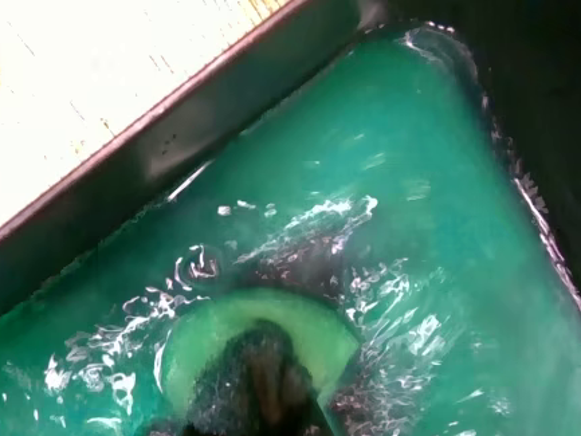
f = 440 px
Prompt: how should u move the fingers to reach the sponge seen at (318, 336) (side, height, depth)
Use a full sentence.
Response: In the end effector's own frame, reaching the sponge seen at (318, 336) takes a move of 0.014 m right, 0.011 m up and 0.007 m forward.

